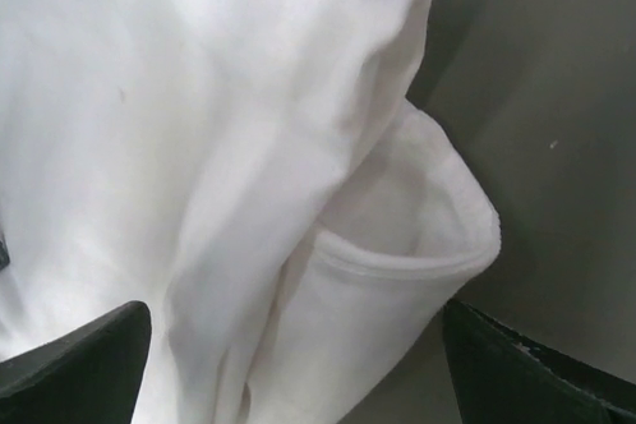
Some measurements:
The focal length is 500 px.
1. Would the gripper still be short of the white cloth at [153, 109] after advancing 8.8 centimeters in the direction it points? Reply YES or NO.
NO
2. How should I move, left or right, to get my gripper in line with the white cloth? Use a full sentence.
Relative to the gripper, the white cloth is on the left.
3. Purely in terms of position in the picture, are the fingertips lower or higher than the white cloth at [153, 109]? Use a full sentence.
The fingertips are lower in the picture.
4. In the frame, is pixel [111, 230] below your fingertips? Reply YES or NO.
NO.
